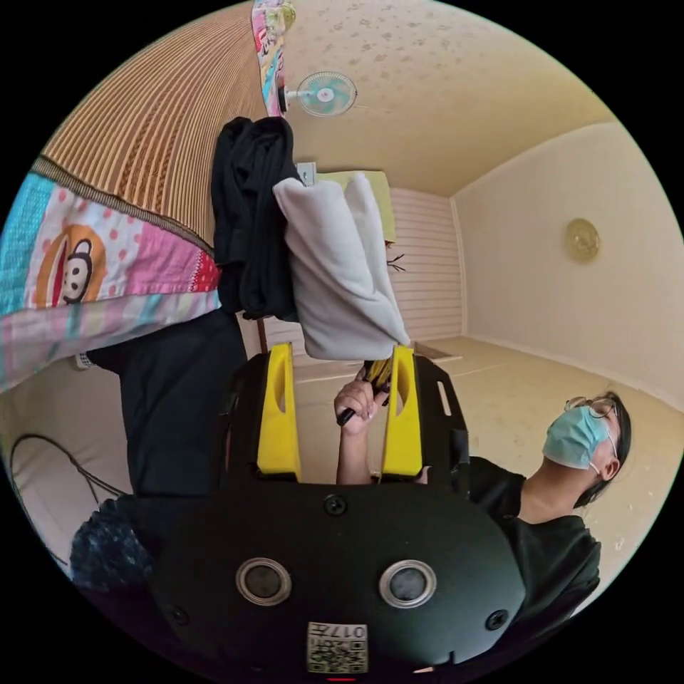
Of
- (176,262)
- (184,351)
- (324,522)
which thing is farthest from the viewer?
(184,351)

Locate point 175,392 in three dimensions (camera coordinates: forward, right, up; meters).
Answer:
(0.266, -0.290, -0.073)

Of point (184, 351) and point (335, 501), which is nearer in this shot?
point (335, 501)

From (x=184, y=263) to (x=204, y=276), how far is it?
68 millimetres

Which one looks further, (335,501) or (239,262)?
(239,262)

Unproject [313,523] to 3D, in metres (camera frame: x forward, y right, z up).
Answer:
(0.042, -0.009, -0.047)

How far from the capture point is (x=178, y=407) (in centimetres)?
25.8

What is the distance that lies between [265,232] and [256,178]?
0.397ft

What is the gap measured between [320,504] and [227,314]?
18.79 inches

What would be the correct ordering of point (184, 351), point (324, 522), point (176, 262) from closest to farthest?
point (324, 522) < point (176, 262) < point (184, 351)

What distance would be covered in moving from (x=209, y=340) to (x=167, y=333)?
0.092 m

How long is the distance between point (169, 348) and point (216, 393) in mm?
135

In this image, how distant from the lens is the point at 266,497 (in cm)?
4.7

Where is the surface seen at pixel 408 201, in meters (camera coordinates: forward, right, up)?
(2.552, 0.984, 2.305)

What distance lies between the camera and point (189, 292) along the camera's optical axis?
274mm

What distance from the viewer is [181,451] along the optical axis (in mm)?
223

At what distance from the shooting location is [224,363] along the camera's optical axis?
352 mm

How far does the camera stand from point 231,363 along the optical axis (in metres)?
0.367

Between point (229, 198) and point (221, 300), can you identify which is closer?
point (229, 198)

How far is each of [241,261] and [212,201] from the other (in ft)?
0.514

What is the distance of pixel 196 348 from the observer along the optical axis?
32.5 cm

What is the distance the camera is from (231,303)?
398 mm

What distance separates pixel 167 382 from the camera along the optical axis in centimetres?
27.3
